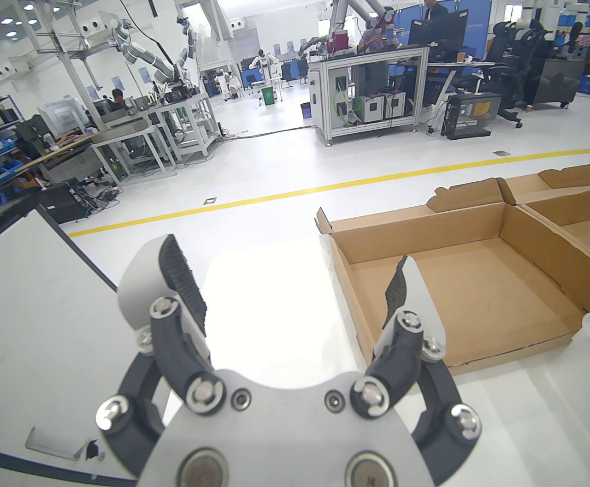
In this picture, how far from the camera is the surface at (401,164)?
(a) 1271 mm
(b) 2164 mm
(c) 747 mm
b
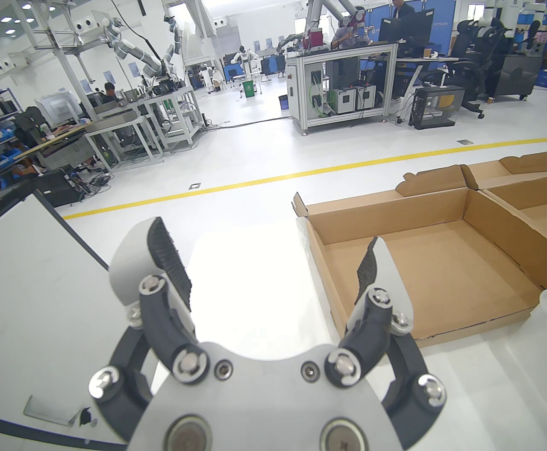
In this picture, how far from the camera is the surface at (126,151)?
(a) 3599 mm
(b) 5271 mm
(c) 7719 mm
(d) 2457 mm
a
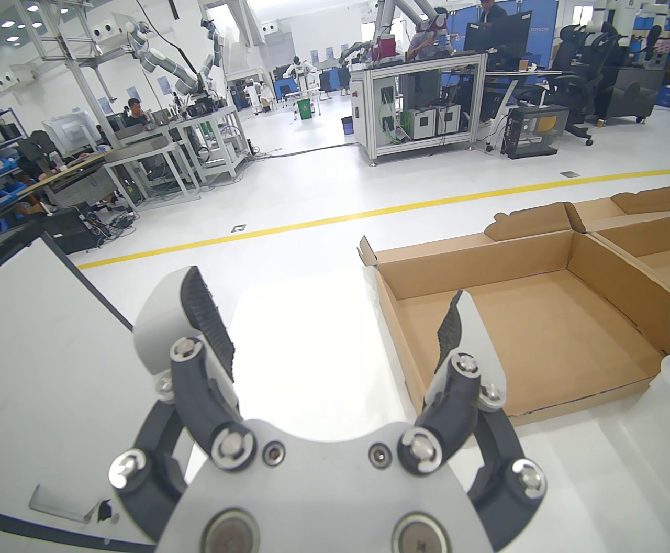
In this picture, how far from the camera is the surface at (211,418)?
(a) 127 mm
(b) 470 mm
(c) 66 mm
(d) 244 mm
c
